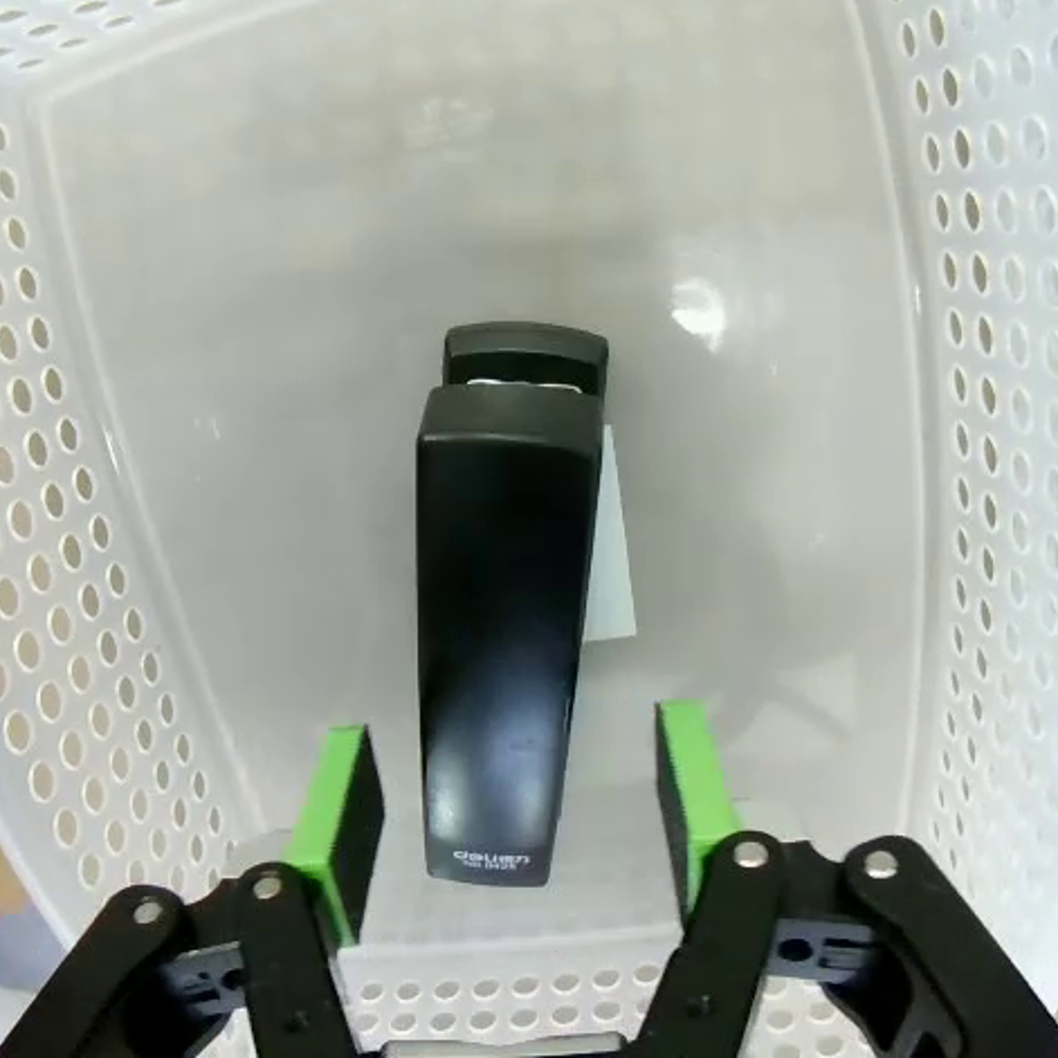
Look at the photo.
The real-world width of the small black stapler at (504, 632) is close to 2.8 cm.
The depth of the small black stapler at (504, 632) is 13.8 cm.
